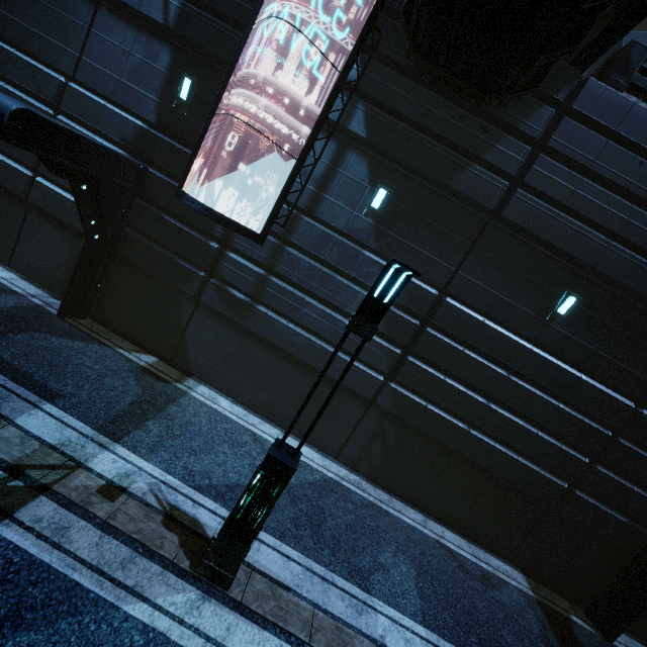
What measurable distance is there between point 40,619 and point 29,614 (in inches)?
5.6

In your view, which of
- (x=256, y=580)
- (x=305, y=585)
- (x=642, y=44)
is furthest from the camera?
(x=642, y=44)

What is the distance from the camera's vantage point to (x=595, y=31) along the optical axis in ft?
22.4

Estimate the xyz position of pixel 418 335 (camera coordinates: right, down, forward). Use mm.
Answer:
(2653, 326, 9078)

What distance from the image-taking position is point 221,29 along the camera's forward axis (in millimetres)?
8312

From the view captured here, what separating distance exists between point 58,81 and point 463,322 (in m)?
13.0

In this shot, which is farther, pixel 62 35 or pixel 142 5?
pixel 62 35

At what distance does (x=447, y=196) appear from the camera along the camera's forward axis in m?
8.51

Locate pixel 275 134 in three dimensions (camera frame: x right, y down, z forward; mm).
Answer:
(-1300, -5104, 8758)

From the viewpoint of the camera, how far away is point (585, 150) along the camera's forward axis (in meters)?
7.80

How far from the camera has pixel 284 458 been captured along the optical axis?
15.5 ft

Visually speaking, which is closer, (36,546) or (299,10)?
(36,546)

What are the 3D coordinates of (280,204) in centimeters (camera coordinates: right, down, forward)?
(-112, -309, 841)

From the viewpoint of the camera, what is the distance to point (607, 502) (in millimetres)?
9117

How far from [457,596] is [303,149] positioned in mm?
11379

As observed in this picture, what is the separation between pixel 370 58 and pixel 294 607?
38.3 feet

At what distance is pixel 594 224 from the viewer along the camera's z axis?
808 centimetres

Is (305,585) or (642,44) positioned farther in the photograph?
(642,44)

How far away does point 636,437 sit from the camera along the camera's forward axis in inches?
342

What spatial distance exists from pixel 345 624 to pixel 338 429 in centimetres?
466

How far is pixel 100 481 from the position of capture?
5652mm

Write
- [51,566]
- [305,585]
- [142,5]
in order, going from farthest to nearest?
[142,5] → [305,585] → [51,566]

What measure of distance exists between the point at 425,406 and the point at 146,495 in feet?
23.0
